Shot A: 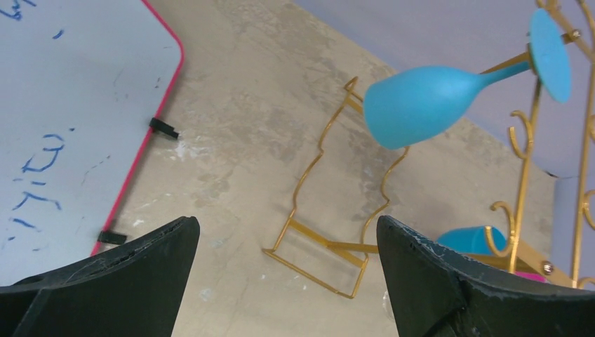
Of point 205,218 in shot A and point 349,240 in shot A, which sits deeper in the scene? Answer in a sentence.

Of point 205,218 in shot A and point 349,240 in shot A, the camera is farther from point 349,240 in shot A.

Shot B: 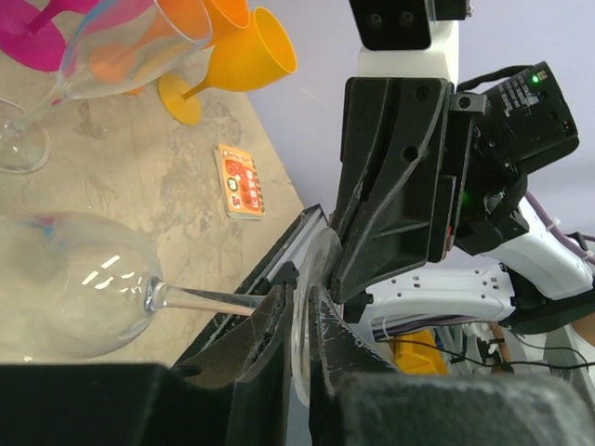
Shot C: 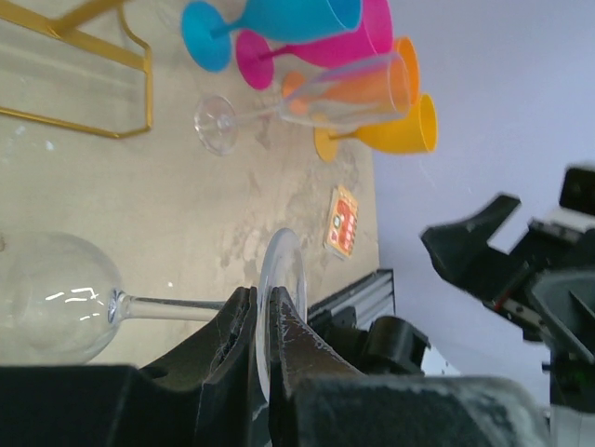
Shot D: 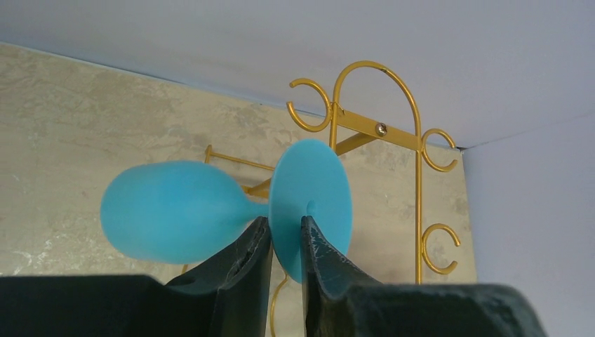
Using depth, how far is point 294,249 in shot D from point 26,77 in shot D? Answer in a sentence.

Between point 294,249 in shot D and point 26,77 in shot D, the distance is 47.1 centimeters.

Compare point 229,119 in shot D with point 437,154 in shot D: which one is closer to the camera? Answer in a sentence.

Of the two, point 229,119 in shot D and point 437,154 in shot D, the one nearest the camera is point 229,119 in shot D.

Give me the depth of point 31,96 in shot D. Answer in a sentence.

The distance from the camera to point 31,96 in shot D is 39.1 centimeters.

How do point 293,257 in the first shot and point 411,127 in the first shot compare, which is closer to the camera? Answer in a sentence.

Of point 293,257 in the first shot and point 411,127 in the first shot, the lower depth value goes to point 411,127 in the first shot.

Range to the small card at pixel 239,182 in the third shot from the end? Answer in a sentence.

The distance between the camera and the small card at pixel 239,182 in the third shot from the end comes out to 60.5 centimeters.

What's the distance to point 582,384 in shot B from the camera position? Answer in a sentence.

The camera is separated from point 582,384 in shot B by 61.0 centimeters.

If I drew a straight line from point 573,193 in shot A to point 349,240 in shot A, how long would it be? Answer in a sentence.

In the real scene, point 573,193 in shot A and point 349,240 in shot A are separated by 70.0 centimeters, point to point.

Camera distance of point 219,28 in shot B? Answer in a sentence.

The camera sees point 219,28 in shot B at a depth of 42.2 centimeters.

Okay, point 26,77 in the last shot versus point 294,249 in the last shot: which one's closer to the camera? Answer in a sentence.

When point 26,77 in the last shot and point 294,249 in the last shot are compared by distance to the camera, the closer is point 294,249 in the last shot.

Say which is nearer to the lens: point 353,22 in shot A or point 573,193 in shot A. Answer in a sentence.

Between point 353,22 in shot A and point 573,193 in shot A, the one closer to the camera is point 353,22 in shot A.

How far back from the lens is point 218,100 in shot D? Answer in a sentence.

Point 218,100 in shot D is at a depth of 51.4 centimeters.

